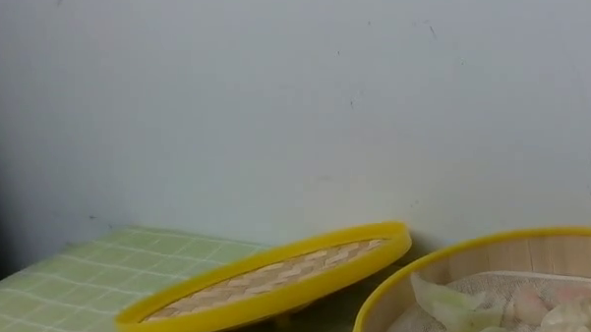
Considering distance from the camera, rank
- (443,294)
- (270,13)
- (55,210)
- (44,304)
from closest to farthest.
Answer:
1. (443,294)
2. (270,13)
3. (44,304)
4. (55,210)

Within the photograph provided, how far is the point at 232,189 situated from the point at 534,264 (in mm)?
387

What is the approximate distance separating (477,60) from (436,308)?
0.688ft

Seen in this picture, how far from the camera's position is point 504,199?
29.61 inches

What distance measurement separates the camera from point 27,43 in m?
1.131

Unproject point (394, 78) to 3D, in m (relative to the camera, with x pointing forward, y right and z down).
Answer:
(0.787, 0.087, -0.078)

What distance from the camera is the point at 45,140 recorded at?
3.884ft

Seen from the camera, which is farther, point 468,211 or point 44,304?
point 44,304

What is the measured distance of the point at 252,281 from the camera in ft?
2.839

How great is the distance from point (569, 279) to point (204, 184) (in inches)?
18.11

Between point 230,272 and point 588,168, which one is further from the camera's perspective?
point 230,272

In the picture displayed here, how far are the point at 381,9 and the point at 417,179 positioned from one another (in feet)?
0.508

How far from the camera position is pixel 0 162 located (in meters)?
1.276

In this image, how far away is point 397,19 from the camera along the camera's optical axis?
2.502 feet

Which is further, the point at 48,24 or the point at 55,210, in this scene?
the point at 55,210

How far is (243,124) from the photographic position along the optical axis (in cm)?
93.5

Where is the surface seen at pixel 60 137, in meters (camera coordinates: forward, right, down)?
(1.160, -0.284, -0.033)

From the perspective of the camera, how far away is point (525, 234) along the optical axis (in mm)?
702

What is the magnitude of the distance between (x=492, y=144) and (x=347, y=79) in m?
0.155

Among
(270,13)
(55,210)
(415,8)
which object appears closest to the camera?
(415,8)

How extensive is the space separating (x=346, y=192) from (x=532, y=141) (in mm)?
220

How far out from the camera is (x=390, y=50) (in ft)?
2.553

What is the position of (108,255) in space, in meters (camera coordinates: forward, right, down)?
(1.078, -0.214, 0.106)
